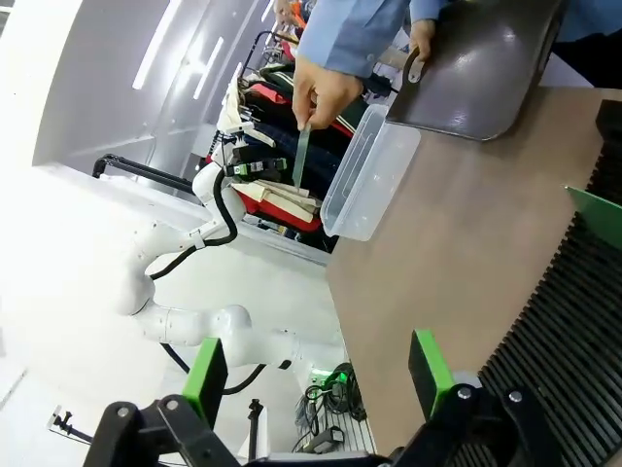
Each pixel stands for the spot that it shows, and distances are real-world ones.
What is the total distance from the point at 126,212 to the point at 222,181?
1.287 meters

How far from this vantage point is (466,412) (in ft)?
0.280

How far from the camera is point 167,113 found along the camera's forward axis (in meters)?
4.147

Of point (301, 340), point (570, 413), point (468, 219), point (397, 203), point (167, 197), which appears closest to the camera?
point (570, 413)

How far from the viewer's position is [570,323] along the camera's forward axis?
0.248 metres

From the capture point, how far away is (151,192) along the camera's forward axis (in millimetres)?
2225

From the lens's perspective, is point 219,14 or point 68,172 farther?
point 219,14

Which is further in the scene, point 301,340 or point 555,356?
point 301,340

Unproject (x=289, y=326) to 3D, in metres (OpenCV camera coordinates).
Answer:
(-0.142, 0.543, 2.180)

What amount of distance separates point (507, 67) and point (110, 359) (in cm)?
275.7

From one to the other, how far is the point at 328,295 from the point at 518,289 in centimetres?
184.4

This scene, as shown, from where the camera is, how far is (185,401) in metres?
0.096

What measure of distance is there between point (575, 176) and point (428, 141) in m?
0.432

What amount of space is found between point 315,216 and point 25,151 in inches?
77.67

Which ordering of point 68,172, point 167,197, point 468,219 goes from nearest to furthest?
point 468,219, point 68,172, point 167,197

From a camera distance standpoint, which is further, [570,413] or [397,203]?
[397,203]

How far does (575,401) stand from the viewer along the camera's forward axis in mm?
207

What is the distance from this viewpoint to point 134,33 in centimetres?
226.6

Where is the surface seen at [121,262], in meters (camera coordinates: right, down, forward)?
(-0.530, 0.059, 0.881)

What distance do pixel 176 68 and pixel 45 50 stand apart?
2.414 meters

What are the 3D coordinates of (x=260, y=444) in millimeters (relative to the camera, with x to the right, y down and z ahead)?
(-188, 757, 1147)

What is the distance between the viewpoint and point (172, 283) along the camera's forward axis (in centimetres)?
203.2

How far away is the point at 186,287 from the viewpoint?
204.6 cm
